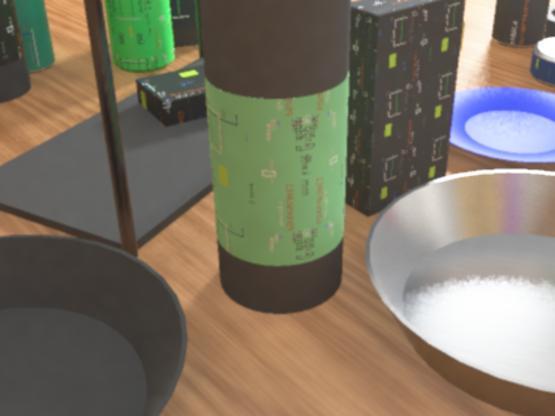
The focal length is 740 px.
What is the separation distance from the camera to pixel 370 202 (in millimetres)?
593

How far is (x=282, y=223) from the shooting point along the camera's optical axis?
461mm

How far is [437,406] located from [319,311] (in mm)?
108

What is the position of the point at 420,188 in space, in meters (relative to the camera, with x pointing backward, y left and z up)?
(-0.549, -0.106, 0.014)

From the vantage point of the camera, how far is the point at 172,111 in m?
0.73

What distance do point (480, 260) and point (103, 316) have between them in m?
0.27

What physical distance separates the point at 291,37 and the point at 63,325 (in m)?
0.24

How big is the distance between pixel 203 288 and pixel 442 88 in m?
0.25

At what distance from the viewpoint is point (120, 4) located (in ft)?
2.75

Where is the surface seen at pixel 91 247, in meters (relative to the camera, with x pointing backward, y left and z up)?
(-0.495, 0.123, -0.026)

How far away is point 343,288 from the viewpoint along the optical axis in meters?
0.52

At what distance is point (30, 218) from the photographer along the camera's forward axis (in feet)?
1.98

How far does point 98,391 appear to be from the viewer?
43.6cm

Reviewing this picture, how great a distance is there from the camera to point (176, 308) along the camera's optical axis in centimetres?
43.5
